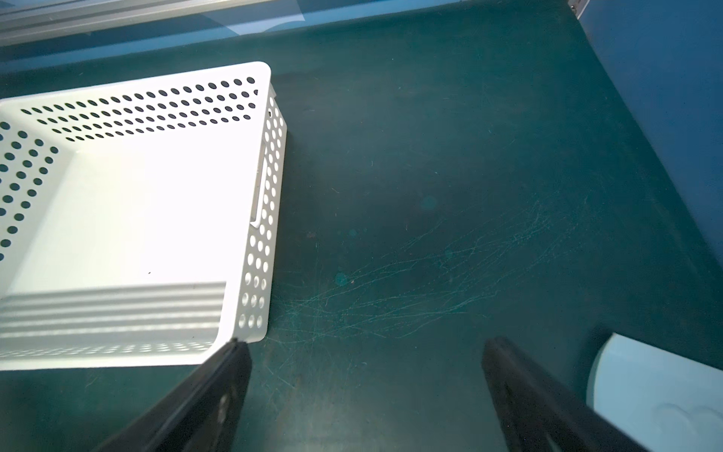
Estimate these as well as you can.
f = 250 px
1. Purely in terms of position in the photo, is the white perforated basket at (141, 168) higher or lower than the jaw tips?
higher
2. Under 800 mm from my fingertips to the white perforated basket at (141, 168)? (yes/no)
yes
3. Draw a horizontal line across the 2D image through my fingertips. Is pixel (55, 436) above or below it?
below
